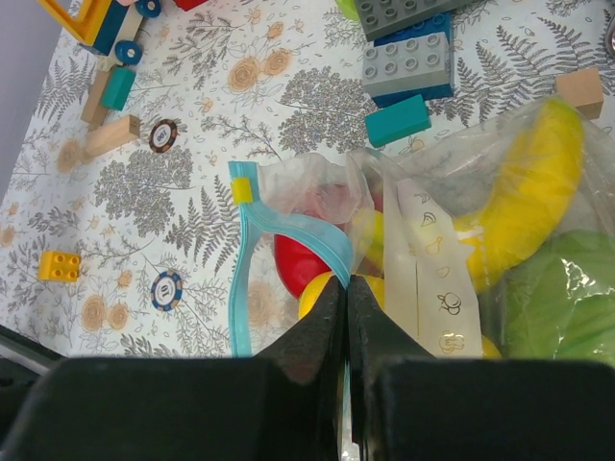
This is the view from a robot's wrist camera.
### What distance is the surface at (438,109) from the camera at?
32.3 cm

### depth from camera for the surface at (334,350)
8.3 cm

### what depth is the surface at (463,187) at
27.8 cm

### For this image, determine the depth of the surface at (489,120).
29.9 cm

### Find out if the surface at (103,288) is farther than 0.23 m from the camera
yes

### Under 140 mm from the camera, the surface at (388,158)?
no

